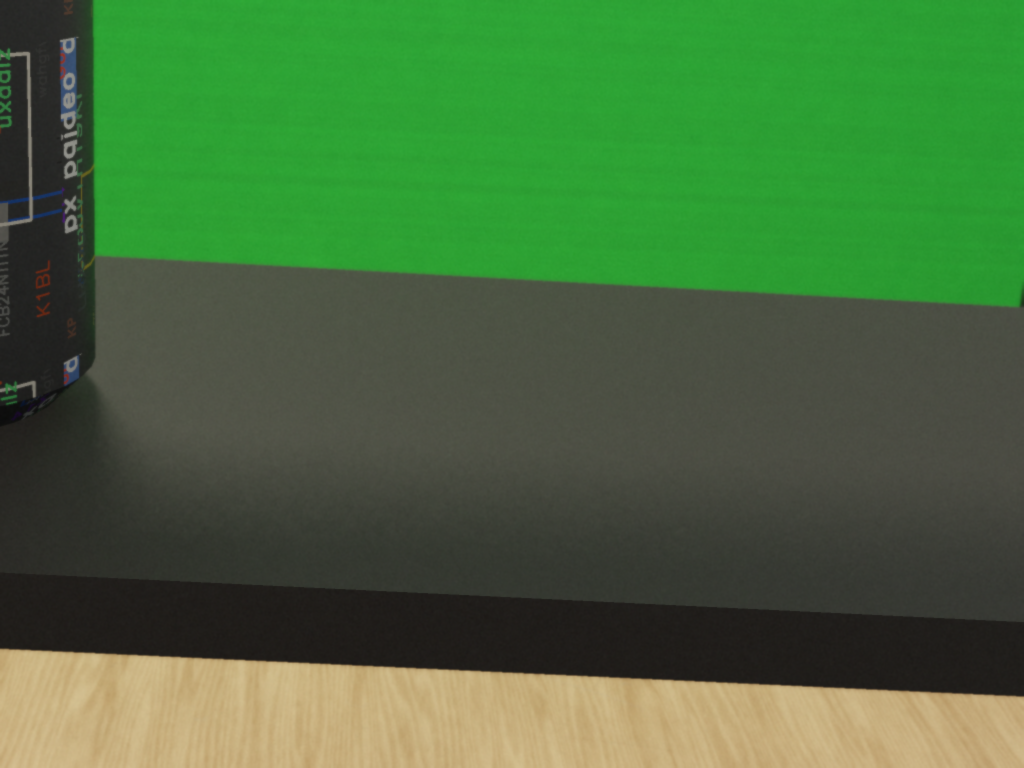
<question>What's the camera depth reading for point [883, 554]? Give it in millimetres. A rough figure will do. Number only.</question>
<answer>263</answer>
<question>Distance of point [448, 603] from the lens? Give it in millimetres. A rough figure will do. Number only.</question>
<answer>240</answer>
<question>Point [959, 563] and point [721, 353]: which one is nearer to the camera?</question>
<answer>point [959, 563]</answer>
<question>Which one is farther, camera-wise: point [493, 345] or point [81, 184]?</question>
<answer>point [493, 345]</answer>
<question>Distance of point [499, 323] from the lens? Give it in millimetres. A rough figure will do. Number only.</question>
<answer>375</answer>
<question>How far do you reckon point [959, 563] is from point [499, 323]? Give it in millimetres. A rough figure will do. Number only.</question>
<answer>138</answer>
